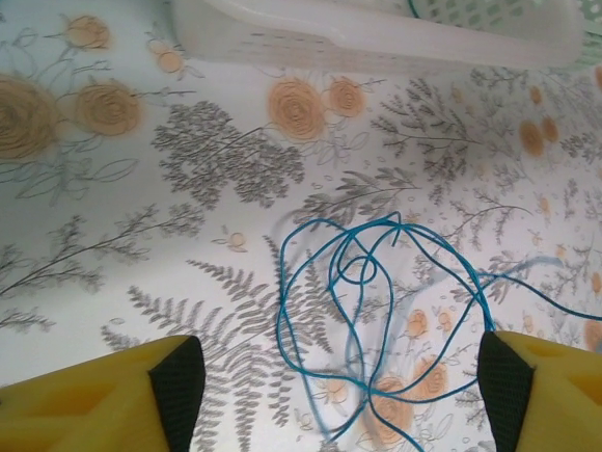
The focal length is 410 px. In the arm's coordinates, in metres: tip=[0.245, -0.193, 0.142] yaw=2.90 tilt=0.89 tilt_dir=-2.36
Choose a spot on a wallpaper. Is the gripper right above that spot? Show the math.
Wallpaper: pixel (160, 170)
Spot straight below the gripper: (198, 334)
Offset right in the picture ≈ -0.027 m
Offset up in the picture ≈ 0.080 m
Picture right, in the arm's axes = (cos(yaw), sin(yaw)) = (cos(2.90), sin(2.90)) = (-0.971, 0.239)
Picture up, in the arm's axes = (-sin(yaw), cos(yaw)) = (-0.239, -0.971)
Move = offset right · picture right + offset up · picture up = -0.027 · (-0.971, 0.239) + 0.080 · (-0.239, -0.971) = (0.007, -0.084) m
Goal = tip + move = (0.245, -0.193) + (0.007, -0.084) = (0.252, -0.277) m
Distance to move = √(0.007² + (-0.084)²) = 0.084 m
Lined up (within 0.02 m)? 0.084 ≥ 0.02, so no
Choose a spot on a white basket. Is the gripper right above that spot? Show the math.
White basket: pixel (326, 10)
Spot straight below the gripper: (198, 334)
Offset right in the picture ≈ 0.006 m
Offset up in the picture ≈ 0.112 m
Picture right, in the arm's axes = (cos(yaw), sin(yaw)) = (cos(2.90), sin(2.90)) = (-0.971, 0.239)
Picture up, in the arm's axes = (-sin(yaw), cos(yaw)) = (-0.239, -0.971)
Move = offset right · picture right + offset up · picture up = 0.006 · (-0.971, 0.239) + 0.112 · (-0.239, -0.971) = (-0.033, -0.107) m
Goal = tip + move = (0.245, -0.193) + (-0.033, -0.107) = (0.212, -0.300) m
Distance to move = √((-0.033)² + (-0.107)²) = 0.112 m
Lined up (within 0.02 m)? 0.112 ≥ 0.02, so no
